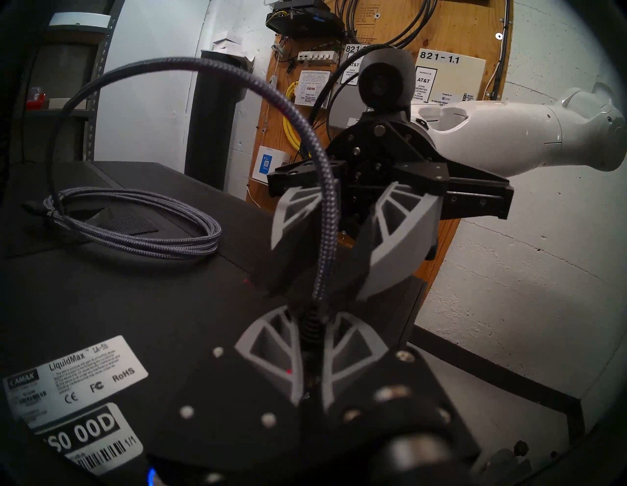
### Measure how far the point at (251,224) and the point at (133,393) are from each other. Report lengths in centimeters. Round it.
Approx. 23 cm.

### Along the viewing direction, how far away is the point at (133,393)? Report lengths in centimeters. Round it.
Approx. 8 cm.

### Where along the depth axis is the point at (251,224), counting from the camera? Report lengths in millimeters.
Approx. 299 mm.

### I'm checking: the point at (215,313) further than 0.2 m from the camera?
Nope.

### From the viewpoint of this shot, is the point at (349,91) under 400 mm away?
Nope.

